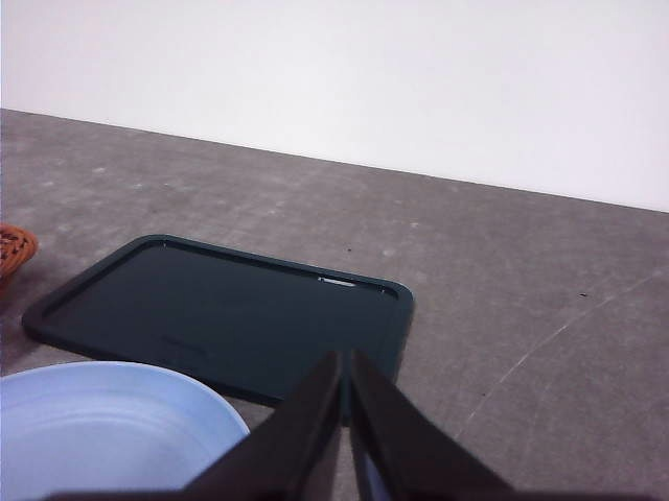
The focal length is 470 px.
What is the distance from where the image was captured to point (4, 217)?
48.7cm

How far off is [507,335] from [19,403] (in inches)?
13.09

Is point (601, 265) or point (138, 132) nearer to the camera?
point (601, 265)

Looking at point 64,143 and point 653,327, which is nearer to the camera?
point 653,327

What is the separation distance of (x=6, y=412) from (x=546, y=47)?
676 millimetres

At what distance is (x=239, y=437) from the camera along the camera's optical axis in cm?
24.8

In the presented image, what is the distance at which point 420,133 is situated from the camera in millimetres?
704

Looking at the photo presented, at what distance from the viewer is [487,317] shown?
398 mm

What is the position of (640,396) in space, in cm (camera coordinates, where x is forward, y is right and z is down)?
(32.8, 20.5, 10.2)

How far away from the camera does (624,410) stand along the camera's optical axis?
314mm

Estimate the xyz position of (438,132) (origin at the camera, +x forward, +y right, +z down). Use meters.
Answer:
(0.698, 0.140, -0.173)

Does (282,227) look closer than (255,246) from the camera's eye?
No

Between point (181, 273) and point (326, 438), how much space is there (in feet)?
1.140

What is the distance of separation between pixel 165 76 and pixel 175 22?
0.085m

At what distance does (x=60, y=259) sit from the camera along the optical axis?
0.420 meters

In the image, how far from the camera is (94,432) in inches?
10.47

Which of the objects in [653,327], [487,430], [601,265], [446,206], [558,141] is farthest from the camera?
[558,141]

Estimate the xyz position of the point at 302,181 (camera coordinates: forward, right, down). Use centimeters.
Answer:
(66.1, -5.7, -9.6)

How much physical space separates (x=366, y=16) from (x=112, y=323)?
20.86 inches

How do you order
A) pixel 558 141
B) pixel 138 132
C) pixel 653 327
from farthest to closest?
pixel 138 132 > pixel 558 141 > pixel 653 327

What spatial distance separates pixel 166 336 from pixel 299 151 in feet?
1.601

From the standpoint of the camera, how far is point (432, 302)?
41.0 centimetres

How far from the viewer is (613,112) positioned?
2.071 feet
